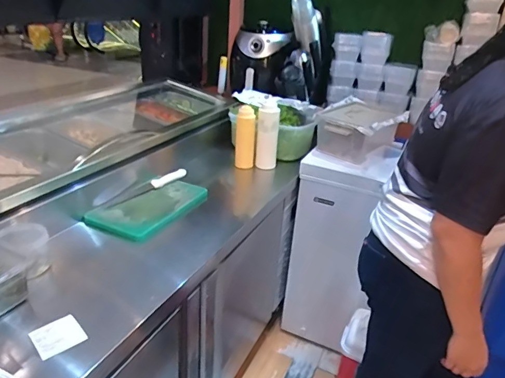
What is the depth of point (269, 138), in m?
1.48
